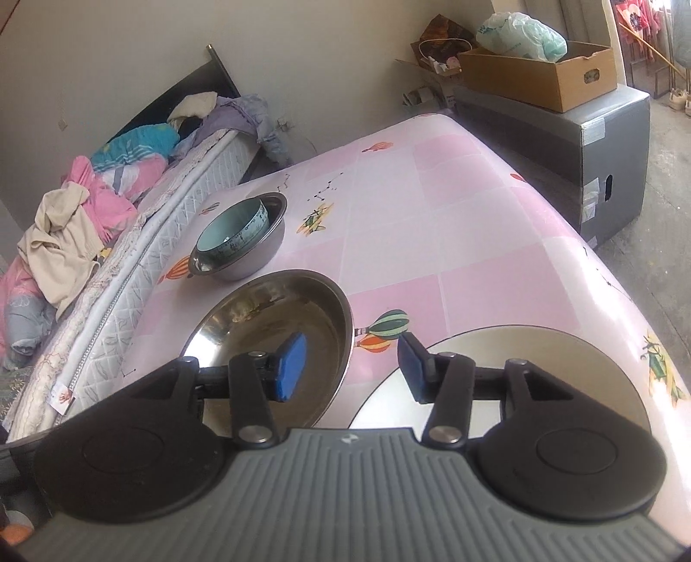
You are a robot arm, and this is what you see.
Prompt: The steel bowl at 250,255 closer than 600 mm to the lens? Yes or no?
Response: Yes.

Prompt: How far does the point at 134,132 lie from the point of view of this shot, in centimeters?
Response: 136.0 cm.

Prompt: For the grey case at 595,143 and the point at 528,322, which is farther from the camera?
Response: The grey case at 595,143.

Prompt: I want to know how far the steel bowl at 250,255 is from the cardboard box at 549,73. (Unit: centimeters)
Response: 68.8 cm.

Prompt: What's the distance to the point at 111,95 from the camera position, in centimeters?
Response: 153.6 cm.

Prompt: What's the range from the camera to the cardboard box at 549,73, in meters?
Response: 0.503 m.

